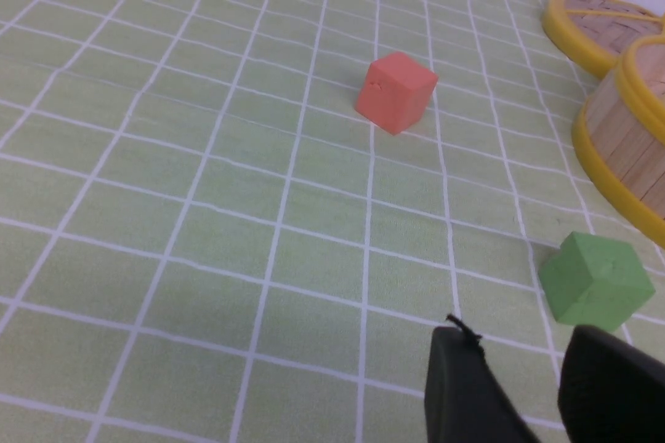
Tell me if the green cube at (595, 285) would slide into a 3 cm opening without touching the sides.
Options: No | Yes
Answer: No
